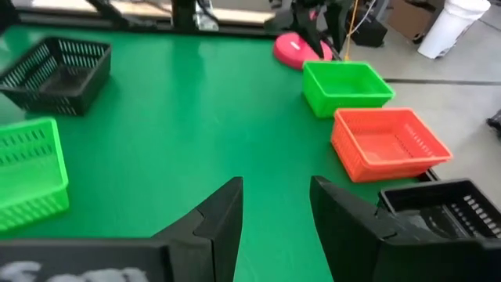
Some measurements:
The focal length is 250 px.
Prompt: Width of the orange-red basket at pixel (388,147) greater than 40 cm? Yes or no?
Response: no

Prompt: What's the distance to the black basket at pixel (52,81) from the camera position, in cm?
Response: 42.8

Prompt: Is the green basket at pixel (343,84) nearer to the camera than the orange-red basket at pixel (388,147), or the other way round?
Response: orange-red basket

